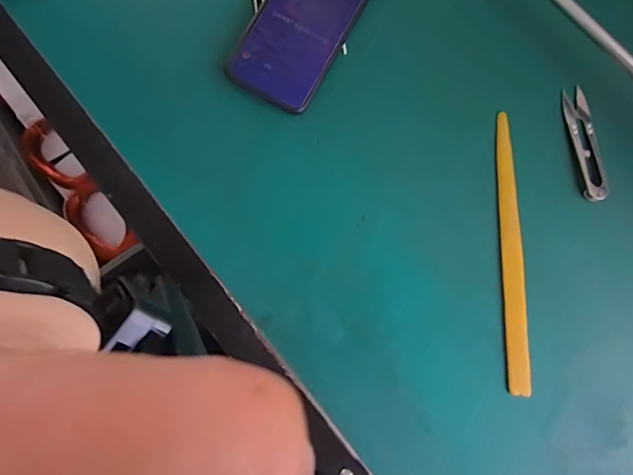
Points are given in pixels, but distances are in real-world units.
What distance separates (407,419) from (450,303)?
0.311 ft

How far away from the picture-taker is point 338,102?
0.36 m

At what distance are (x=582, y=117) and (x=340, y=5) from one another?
236mm

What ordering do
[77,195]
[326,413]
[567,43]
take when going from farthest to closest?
[77,195], [567,43], [326,413]

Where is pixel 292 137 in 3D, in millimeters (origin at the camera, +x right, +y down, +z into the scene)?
(-20, -88, 363)

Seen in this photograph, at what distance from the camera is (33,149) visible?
937mm

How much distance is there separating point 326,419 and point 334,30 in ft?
1.05

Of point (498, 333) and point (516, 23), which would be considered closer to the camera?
point (498, 333)

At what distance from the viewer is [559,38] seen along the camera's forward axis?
0.36 metres

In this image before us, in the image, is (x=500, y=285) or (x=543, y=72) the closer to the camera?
(x=500, y=285)

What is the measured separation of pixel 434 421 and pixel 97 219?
82.9cm

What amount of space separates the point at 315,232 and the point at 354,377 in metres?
0.12

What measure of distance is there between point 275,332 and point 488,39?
0.33 m

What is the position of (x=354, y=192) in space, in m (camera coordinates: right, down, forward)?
(0.033, -0.039, 0.353)

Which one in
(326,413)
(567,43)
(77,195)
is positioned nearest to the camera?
(326,413)

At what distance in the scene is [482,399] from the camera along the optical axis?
1.081ft

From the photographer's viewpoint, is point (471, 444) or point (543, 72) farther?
point (543, 72)

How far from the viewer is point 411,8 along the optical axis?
0.37 m

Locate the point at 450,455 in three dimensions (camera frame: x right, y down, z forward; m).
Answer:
(0.105, 0.167, 0.332)

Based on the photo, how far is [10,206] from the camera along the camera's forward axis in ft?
0.69

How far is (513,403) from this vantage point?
1.065 ft

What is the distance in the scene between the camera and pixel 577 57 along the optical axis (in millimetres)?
359

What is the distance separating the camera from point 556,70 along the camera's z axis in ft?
1.19
